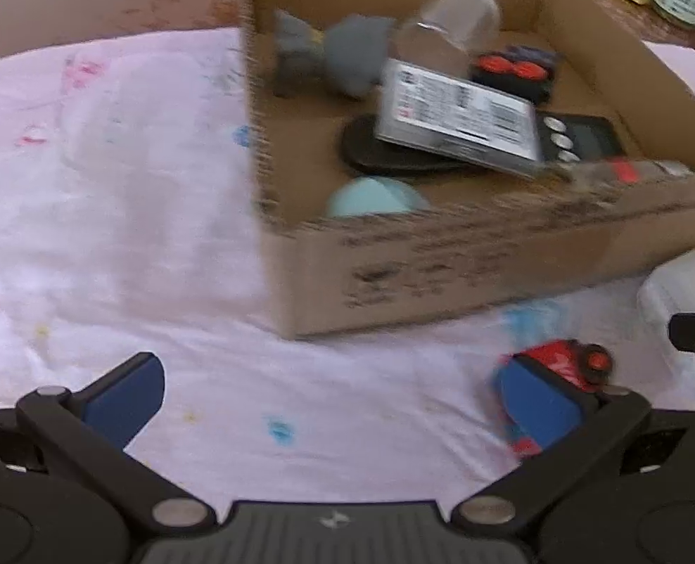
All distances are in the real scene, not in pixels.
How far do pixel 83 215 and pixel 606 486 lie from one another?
0.865 feet

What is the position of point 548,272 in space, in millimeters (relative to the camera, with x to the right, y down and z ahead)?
(90, -3, 224)

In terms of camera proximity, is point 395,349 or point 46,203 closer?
point 395,349

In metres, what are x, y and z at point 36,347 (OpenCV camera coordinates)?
(-0.140, 0.033, 0.208)

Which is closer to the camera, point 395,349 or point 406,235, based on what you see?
point 406,235

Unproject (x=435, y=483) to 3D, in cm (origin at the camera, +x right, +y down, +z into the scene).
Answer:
(3.5, 8.1, 19.7)

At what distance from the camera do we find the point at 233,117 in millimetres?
307

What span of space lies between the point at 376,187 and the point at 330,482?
12.9 cm

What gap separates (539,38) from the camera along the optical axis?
38.3 cm

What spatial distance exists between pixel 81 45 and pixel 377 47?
0.238m

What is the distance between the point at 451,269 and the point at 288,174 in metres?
0.104

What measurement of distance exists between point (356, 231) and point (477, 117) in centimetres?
13.2

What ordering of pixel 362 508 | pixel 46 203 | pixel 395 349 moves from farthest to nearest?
1. pixel 46 203
2. pixel 395 349
3. pixel 362 508

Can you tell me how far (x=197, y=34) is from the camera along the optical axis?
35.3 centimetres

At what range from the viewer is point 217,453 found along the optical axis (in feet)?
0.645

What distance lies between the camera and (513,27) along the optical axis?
15.11 inches

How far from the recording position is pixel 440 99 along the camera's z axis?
10.23 inches

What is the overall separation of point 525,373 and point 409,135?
15.6cm

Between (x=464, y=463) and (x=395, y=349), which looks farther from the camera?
(x=395, y=349)

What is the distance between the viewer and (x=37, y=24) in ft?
1.230

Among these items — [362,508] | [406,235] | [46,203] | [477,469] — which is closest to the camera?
[362,508]

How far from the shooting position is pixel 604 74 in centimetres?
32.0

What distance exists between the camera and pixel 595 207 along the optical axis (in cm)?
19.1
